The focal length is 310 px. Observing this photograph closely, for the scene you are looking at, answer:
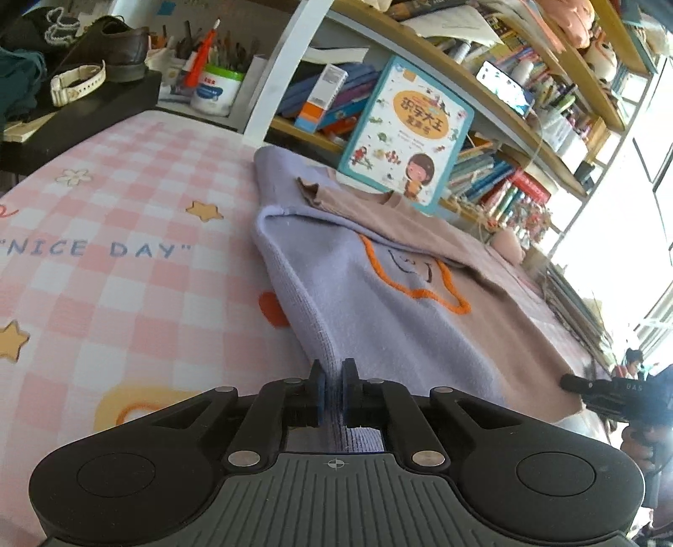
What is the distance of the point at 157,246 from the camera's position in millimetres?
199

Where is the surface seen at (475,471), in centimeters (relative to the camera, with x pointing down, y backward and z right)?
(3.8, -5.3, 2.9)

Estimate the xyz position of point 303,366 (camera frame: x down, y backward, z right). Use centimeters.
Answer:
(4.6, -18.7, -2.0)

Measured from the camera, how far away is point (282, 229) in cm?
27.2

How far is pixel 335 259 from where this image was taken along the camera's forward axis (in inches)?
10.45

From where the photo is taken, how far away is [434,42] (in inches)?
20.07

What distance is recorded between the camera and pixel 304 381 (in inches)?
4.09

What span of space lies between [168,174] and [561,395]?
48.3 centimetres

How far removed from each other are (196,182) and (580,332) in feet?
2.701

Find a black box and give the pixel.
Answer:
(85,104)

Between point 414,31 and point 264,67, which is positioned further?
point 264,67

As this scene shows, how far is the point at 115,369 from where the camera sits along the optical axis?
122mm

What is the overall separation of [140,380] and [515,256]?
0.857 m

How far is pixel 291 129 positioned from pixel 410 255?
0.365m

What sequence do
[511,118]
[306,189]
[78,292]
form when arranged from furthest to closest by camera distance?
[511,118] → [306,189] → [78,292]

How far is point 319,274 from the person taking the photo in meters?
0.235

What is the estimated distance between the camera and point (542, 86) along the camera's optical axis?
561 millimetres

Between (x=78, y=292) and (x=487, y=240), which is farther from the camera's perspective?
(x=487, y=240)
